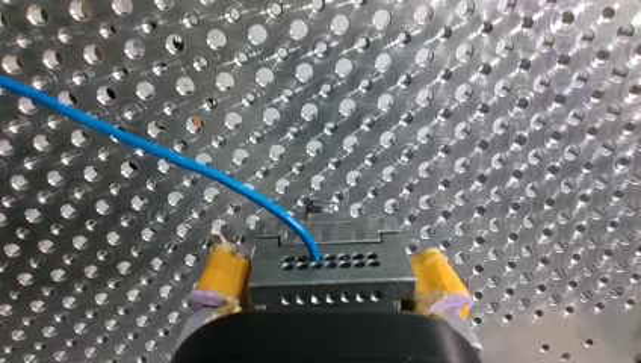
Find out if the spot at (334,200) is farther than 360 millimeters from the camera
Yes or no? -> no
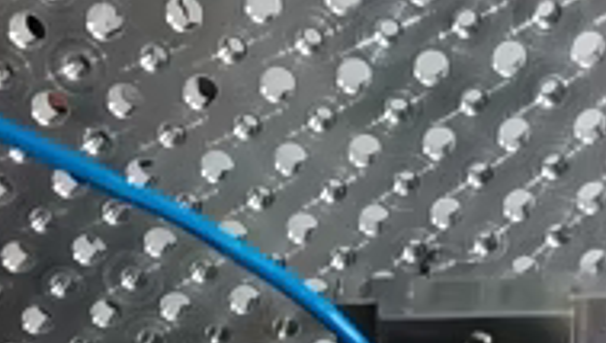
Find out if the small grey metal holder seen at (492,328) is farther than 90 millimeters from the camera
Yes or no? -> yes
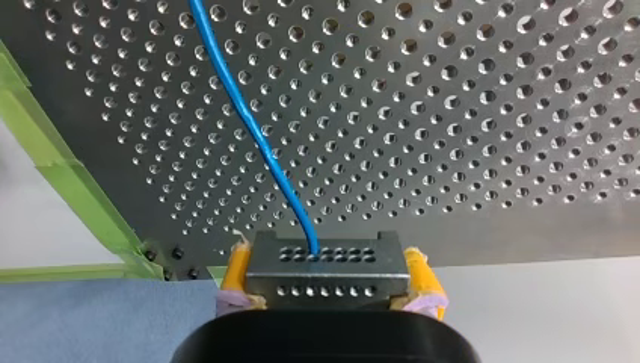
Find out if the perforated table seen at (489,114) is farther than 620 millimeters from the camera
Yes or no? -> no
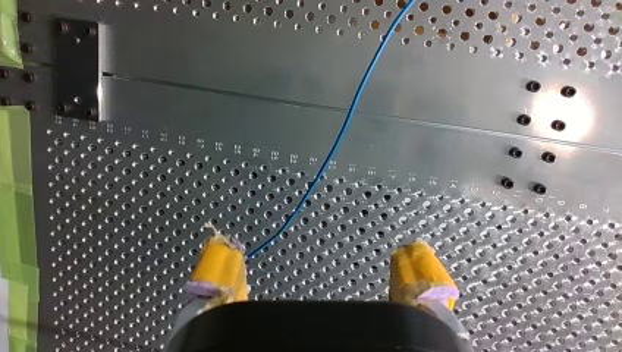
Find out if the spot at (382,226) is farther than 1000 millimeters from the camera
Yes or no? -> no
